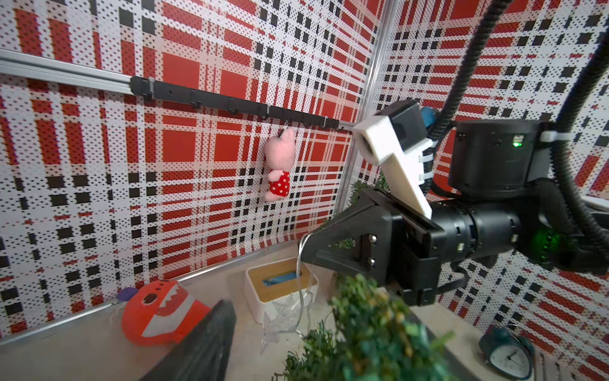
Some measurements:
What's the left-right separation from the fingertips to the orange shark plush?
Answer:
left: 27.1 cm
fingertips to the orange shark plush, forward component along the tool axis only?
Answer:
19.2 cm
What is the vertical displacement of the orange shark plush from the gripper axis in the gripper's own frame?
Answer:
down: 28.8 cm
